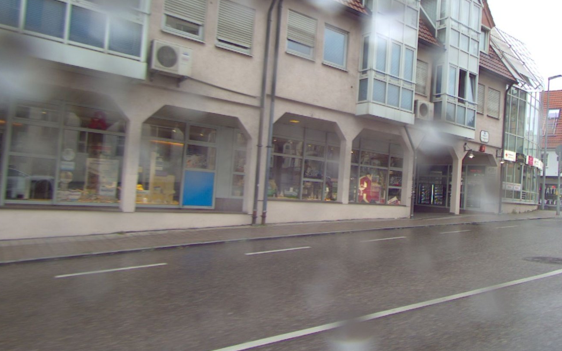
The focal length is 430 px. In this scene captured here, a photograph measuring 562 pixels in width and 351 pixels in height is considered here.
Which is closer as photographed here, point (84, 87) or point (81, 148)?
point (84, 87)

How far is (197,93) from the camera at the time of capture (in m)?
11.2

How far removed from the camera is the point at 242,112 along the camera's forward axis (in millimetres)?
11877

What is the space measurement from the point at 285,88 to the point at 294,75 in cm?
51

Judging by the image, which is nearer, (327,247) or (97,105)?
(97,105)

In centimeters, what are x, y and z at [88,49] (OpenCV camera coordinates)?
(-391, -247, 911)

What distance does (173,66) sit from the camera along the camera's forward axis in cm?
1021

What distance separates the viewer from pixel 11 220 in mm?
9149

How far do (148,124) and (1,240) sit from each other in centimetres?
694

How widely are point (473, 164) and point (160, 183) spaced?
1842 cm

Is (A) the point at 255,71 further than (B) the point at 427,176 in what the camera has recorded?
No

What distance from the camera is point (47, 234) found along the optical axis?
31.0 ft

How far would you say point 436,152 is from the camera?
72.8 ft

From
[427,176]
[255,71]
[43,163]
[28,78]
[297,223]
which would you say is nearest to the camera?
[28,78]

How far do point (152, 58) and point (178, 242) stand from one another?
4.29 meters

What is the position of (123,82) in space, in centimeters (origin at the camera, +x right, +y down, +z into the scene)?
(-360, -205, 1018)

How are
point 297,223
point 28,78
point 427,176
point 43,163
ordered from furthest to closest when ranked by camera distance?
point 427,176 → point 43,163 → point 297,223 → point 28,78

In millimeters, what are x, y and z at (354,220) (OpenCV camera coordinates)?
(2319, 1346, 13203)

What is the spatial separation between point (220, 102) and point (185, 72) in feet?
4.67

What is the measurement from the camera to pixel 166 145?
1779 centimetres

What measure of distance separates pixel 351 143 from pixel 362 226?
6.12 meters

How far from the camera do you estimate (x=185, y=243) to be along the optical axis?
352 inches

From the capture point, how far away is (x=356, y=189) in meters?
17.4
